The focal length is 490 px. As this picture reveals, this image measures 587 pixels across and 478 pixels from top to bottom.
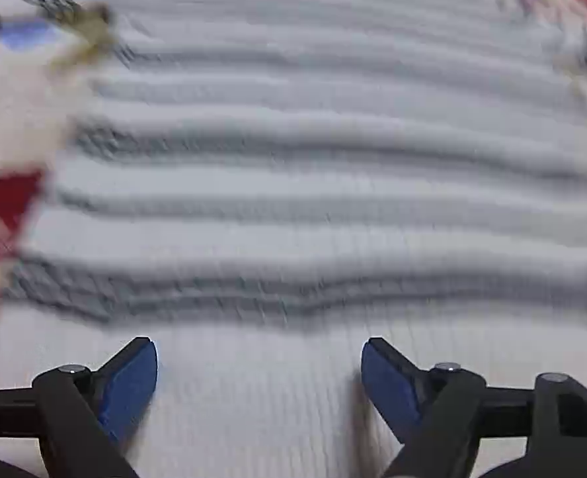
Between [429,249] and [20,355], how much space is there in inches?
6.62

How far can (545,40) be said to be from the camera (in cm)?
42.9

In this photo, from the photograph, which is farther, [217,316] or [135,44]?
[135,44]

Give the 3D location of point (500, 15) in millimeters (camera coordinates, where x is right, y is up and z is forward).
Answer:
(222, 232, 449)

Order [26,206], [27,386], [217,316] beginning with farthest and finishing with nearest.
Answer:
[26,206], [217,316], [27,386]

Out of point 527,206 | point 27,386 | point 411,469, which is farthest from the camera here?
point 527,206

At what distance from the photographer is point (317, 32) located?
0.342 m

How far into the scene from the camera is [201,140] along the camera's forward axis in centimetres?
23.6

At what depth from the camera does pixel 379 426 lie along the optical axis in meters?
0.155

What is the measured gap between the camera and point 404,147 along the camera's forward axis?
0.845 ft

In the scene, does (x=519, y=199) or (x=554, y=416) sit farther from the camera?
(x=519, y=199)

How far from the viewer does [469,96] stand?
1.017ft

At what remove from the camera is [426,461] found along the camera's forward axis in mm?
69

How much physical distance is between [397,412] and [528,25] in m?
0.484

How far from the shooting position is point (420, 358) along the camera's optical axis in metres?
0.174

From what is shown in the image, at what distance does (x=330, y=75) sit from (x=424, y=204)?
0.117 metres

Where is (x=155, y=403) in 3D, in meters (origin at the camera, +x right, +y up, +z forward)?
(-0.044, -0.053, 0.148)

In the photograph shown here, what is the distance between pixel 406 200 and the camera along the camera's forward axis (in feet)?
0.750

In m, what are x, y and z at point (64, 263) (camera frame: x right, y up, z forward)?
(-0.086, -0.010, 0.171)

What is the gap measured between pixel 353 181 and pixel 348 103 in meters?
0.069

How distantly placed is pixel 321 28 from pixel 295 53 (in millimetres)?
55

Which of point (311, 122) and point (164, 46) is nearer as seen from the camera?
point (311, 122)

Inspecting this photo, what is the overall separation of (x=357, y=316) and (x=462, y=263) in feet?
0.194
